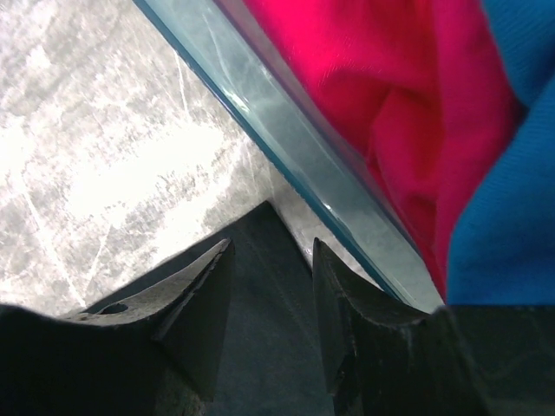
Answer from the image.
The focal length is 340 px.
i need the depth for the spot at pixel column 379, row 316
(in cm) Digits only.
6.8
What's the depth of the spot at pixel column 316, row 100 in this frame in cm? Digits only.
13.8
Distance of the spot at pixel column 1, row 217 from the lens in cm? Digits only.
17.4
what depth is the spot at pixel column 53, row 60 at
(in cm) Digits only.
14.8
distance camera the spot at pixel column 355, row 225
(in cm) Digits only.
16.9
which of the spot at pixel column 313, row 205 and the spot at pixel column 307, row 391 does the camera see from farther away
spot at pixel column 307, row 391
